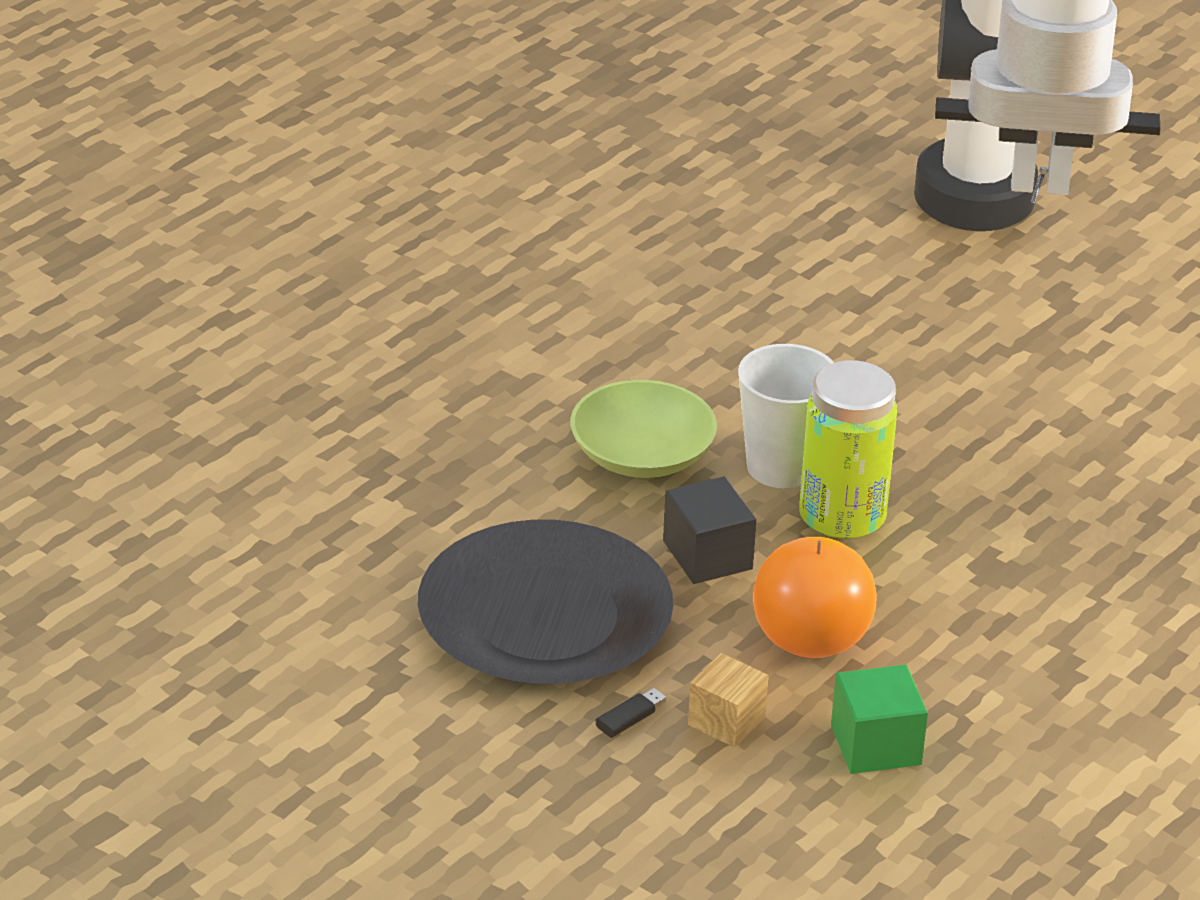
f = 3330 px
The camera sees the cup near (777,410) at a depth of 2.33 metres.
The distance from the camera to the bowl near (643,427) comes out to 2.43 metres.
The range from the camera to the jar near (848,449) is 2.29 metres.
